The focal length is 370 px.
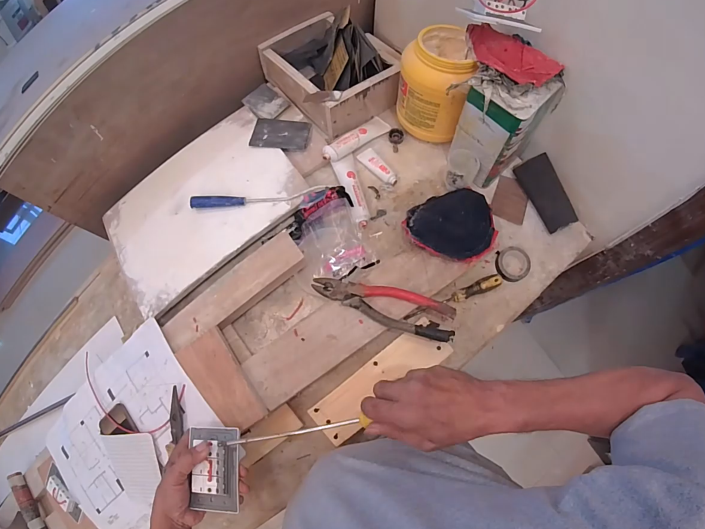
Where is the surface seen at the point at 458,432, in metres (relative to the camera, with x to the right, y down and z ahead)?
(0.104, 0.169, 0.331)

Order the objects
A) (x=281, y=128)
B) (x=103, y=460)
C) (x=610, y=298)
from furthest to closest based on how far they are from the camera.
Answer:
(x=610, y=298) → (x=281, y=128) → (x=103, y=460)

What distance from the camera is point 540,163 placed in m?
0.660

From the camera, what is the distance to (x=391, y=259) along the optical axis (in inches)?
24.28

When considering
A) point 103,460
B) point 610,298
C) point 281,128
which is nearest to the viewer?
point 103,460

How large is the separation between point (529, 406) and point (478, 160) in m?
0.459

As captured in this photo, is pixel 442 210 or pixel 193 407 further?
pixel 442 210

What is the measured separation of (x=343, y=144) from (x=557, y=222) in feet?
1.458

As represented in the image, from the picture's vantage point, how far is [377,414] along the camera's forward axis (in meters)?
0.348

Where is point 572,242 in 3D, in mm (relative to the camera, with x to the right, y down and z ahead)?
(444, -53, 652)

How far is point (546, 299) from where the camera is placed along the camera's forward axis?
39.82 inches

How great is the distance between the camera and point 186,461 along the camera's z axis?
377 mm

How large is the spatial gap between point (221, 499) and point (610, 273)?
0.868 metres

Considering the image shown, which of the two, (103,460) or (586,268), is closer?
(103,460)

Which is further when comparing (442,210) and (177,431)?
(442,210)

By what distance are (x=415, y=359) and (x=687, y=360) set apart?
2.132 metres

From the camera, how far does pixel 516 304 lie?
0.626m

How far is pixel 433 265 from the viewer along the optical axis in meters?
0.607

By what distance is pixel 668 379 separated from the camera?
0.916 feet

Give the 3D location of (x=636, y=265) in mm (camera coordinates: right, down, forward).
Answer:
(590, -11, 604)

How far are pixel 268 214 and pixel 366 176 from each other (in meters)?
0.205

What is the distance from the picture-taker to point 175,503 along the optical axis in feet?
1.183

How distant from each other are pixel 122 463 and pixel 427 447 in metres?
0.547
